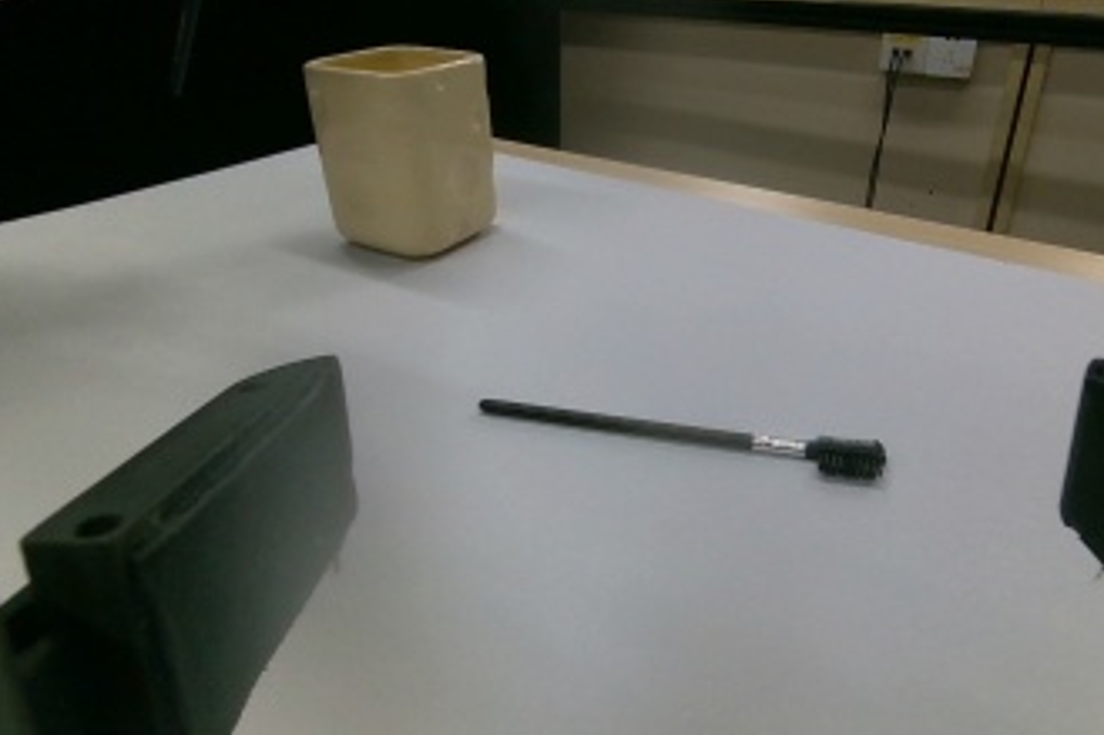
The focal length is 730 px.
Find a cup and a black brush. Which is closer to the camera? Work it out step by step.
Cup: pixel (400, 145), depth ≈ 40.1 cm
Black brush: pixel (686, 434), depth ≈ 28.8 cm
Depths: 28.8 < 40.1
Closer: black brush
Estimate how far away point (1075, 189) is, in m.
1.375
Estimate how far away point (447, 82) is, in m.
0.407
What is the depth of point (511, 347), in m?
0.353
